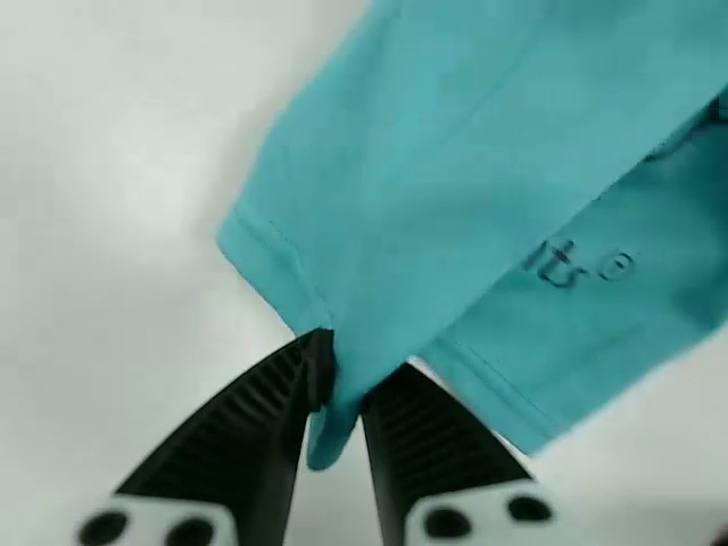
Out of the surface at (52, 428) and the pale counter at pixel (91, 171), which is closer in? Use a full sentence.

Comparing the surface at (52, 428) with the pale counter at pixel (91, 171), the nearer to the camera is the pale counter at pixel (91, 171).

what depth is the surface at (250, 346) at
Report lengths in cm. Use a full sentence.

The distance between the lens and the surface at (250, 346) is 23.5 cm.

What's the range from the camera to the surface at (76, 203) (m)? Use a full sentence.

Measured from the camera, the surface at (76, 203) is 0.223 m away.

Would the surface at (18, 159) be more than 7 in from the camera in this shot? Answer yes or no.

yes

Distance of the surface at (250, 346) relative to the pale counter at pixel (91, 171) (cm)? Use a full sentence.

Measured in 3D, the distance from the pale counter at pixel (91, 171) to the surface at (250, 346) is 10.1 cm.

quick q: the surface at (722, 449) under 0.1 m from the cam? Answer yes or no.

no

